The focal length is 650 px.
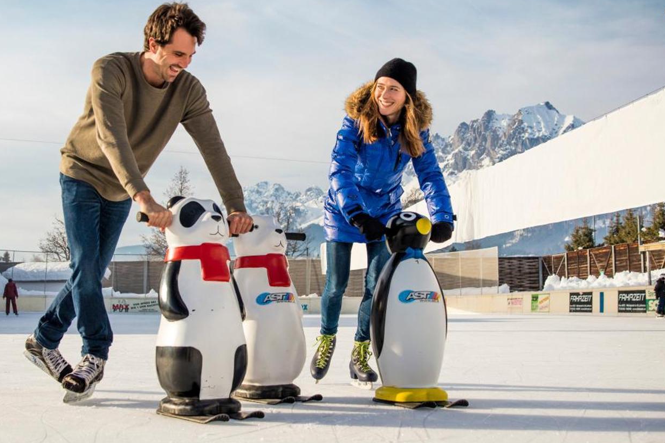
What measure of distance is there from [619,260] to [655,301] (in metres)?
8.34

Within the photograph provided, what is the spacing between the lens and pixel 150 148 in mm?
2764

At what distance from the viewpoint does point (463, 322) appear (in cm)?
1399

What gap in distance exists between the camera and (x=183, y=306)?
227 cm

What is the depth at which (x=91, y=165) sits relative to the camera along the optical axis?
8.77 feet

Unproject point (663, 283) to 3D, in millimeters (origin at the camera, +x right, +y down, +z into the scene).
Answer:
(8415, 1600, 17173)

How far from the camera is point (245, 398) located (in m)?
2.83

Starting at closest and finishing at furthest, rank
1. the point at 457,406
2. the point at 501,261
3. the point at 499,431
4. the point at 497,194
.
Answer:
the point at 499,431
the point at 457,406
the point at 497,194
the point at 501,261

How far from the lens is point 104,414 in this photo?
2278mm

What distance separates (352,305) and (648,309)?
11.0 m

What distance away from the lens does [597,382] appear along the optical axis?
3410mm

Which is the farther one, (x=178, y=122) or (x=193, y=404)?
(x=178, y=122)

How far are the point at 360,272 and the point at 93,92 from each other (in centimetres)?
2734

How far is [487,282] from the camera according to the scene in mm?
26740

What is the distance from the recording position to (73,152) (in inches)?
106

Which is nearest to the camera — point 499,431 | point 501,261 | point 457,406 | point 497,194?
point 499,431

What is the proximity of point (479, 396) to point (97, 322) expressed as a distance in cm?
170

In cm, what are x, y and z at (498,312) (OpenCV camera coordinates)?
(613, 342, 2460)

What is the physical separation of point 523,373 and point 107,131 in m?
2.83

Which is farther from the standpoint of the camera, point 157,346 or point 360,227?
point 360,227

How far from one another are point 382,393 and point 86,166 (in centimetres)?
157

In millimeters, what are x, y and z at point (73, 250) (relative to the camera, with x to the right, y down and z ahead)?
(-1080, 123, 2621)

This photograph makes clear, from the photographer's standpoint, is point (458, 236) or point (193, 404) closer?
point (193, 404)
